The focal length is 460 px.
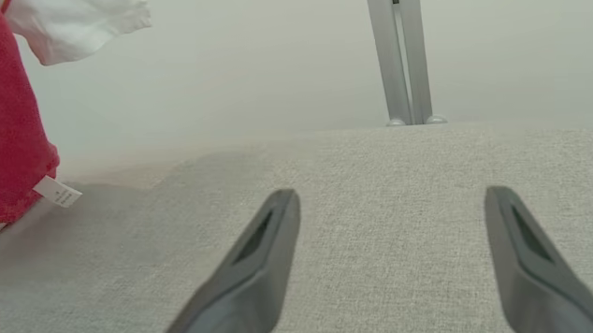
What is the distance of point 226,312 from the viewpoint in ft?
0.257

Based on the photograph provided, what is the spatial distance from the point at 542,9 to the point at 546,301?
662mm

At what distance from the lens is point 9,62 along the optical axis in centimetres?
39.9

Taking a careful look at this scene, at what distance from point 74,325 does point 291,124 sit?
0.577 metres

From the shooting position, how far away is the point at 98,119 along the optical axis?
3.335 feet

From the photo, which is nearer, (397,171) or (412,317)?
(412,317)

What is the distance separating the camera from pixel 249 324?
0.271 ft

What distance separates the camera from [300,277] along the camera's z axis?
0.956 feet

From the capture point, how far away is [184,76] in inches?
34.82

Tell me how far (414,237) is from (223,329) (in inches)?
9.29

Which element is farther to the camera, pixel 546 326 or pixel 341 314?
pixel 341 314

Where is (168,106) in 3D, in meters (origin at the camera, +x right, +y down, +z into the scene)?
(-0.239, -0.115, 0.935)

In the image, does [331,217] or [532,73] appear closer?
[331,217]

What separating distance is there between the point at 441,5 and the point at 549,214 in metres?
0.471

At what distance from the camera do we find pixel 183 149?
53.8cm

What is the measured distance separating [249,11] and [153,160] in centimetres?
35.2

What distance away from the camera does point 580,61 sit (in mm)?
619

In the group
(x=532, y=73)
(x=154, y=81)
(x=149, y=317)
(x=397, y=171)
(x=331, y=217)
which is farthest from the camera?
(x=154, y=81)

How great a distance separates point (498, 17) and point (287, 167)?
0.424 metres

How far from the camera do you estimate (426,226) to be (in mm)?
299

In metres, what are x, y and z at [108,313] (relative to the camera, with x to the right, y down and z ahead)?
(-0.119, 0.095, 0.319)

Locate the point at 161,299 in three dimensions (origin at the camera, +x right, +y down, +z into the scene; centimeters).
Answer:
(-8.5, 8.6, 31.3)

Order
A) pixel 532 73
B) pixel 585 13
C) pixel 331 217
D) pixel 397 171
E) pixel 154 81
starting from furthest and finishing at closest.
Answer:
pixel 154 81 > pixel 532 73 > pixel 585 13 > pixel 397 171 > pixel 331 217
